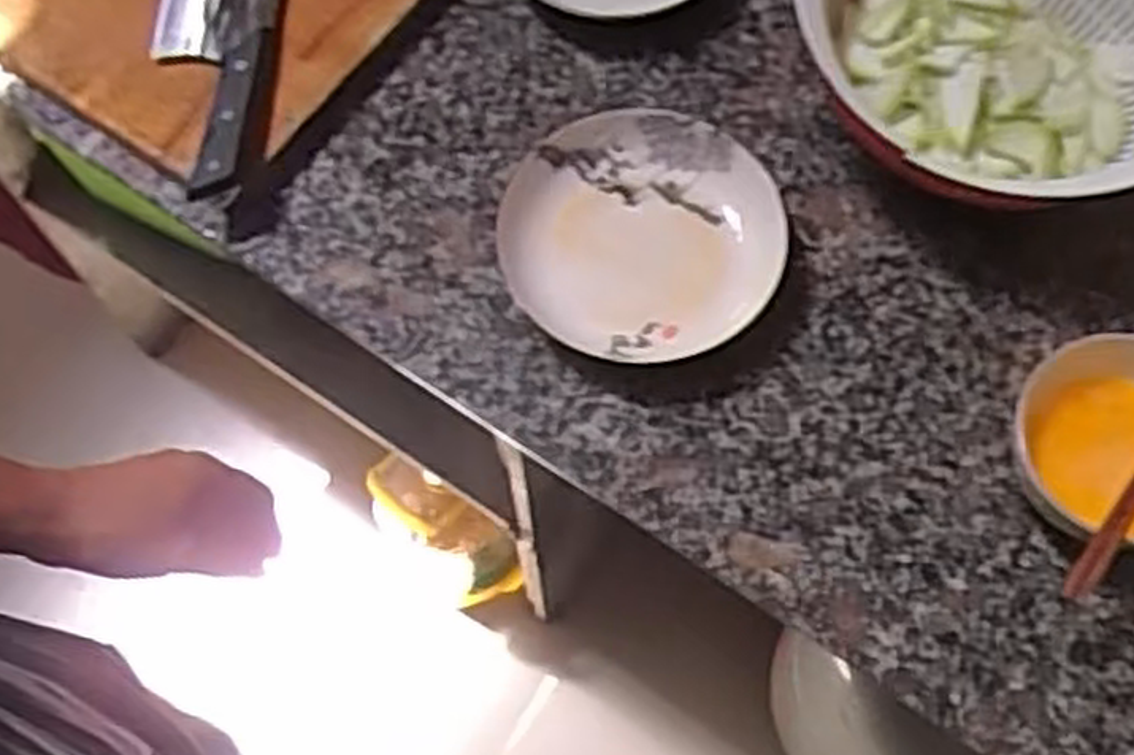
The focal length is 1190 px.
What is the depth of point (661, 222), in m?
0.758
